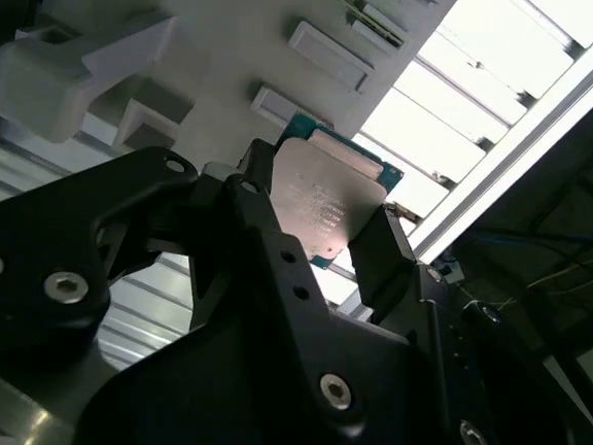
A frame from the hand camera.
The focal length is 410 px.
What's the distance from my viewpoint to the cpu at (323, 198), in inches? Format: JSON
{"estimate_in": 5.7}
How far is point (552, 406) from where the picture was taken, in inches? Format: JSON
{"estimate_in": 3.4}
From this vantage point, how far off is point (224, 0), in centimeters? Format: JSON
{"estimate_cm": 24.7}
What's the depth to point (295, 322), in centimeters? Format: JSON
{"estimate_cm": 7.0}
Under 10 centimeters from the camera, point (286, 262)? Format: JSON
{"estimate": true}
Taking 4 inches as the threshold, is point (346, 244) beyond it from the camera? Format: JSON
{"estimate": true}
